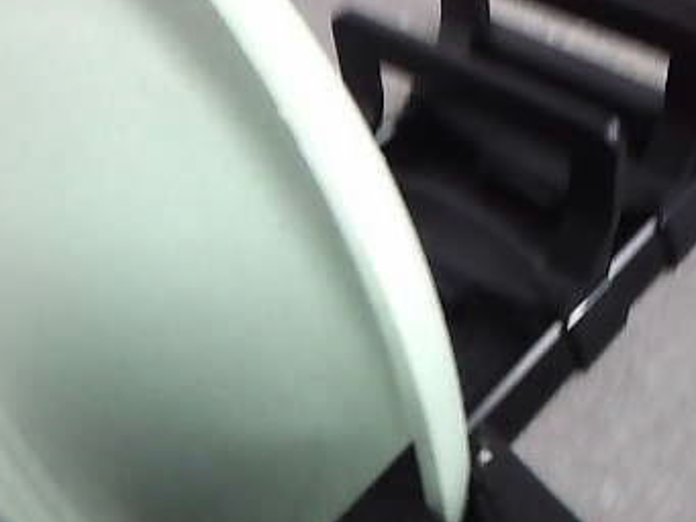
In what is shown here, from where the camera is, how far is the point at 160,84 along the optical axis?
0.444ft

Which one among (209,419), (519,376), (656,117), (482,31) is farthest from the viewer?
(482,31)

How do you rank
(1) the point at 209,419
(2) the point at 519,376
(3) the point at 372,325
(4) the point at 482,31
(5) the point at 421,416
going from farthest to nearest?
1. (4) the point at 482,31
2. (2) the point at 519,376
3. (1) the point at 209,419
4. (3) the point at 372,325
5. (5) the point at 421,416

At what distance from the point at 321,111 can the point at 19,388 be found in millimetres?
117

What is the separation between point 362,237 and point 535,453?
18.6cm

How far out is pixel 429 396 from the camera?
3.89 inches

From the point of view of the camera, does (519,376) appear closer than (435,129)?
Yes

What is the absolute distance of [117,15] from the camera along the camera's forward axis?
0.448ft

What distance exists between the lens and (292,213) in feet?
0.419

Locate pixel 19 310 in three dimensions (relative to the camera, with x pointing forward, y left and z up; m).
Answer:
(0.175, 0.059, -0.009)

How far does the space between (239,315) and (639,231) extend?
0.571 ft

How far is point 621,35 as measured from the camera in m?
0.274

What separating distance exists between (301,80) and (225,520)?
0.092m

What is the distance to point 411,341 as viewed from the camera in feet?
0.315

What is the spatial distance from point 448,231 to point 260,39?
20.9 cm

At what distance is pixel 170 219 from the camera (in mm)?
142

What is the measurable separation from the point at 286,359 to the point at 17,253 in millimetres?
60

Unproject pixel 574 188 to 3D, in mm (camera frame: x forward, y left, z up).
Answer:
(254, -63, 20)

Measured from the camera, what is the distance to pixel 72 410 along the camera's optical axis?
0.176 meters

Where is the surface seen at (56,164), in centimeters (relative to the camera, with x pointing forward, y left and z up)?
(15.4, 4.6, 1.5)

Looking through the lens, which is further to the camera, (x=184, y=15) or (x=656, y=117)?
(x=656, y=117)

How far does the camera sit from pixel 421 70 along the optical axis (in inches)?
10.86
